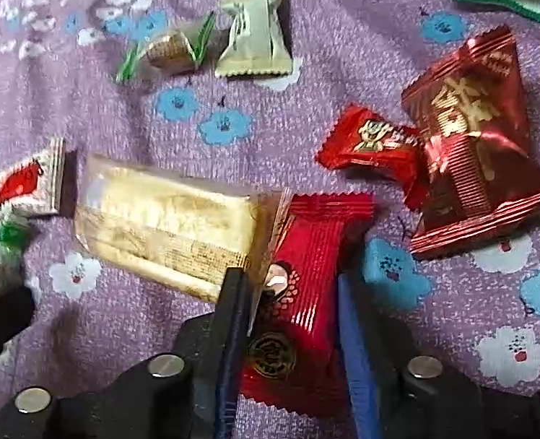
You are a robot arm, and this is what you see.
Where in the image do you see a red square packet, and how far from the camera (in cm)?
(318, 232), 13cm
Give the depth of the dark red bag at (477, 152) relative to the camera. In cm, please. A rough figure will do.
Looks like 12cm.
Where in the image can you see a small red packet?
(376, 141)
